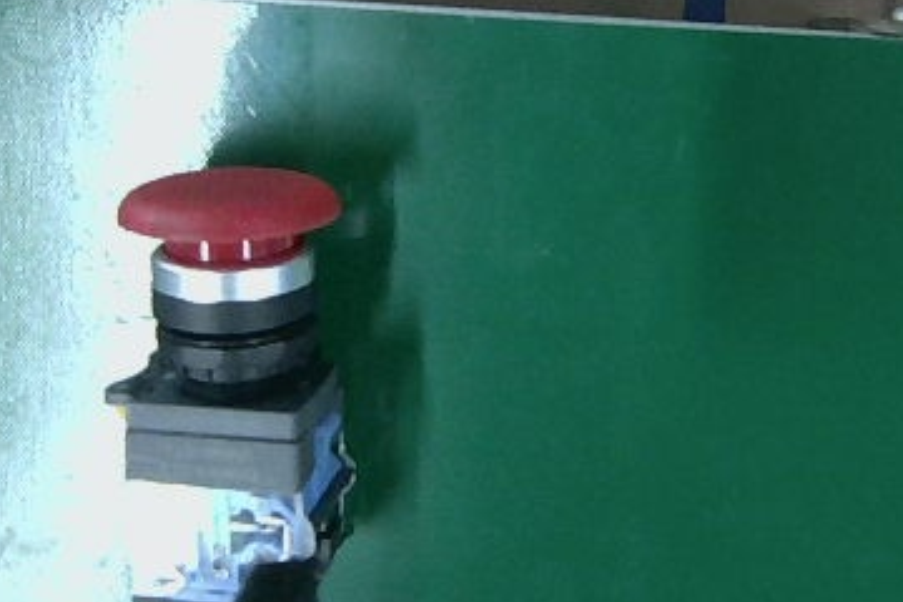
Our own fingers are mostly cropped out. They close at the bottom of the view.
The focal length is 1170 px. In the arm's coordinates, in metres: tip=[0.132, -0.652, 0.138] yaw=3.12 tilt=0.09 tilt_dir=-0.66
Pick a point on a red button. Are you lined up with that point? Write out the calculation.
Red button: at (237, 216)
Going straight down, the gripper lands at: (665, 427)
Gap right in the picture ≈ -0.073 m
Gap up in the picture ≈ 0.046 m
Picture right, in the arm's axes = (cos(yaw), sin(yaw)) = (cos(3.12), sin(3.12)) = (-1.000, 0.022)
Picture up, in the arm's axes = (-sin(yaw), cos(yaw)) = (-0.022, -1.000)
Move = gap right × picture right + gap up × picture up = -0.073 × (-1.000, 0.022) + 0.046 × (-0.022, -1.000) = (0.072, -0.048) m
Target = tip + move = (0.132, -0.652) + (0.072, -0.048) = (0.204, -0.700) m
Length of the move = √(0.072² + (-0.048)²) = 0.087 m
Lined up (within 0.02 m)? 0.087 ≥ 0.02, so no
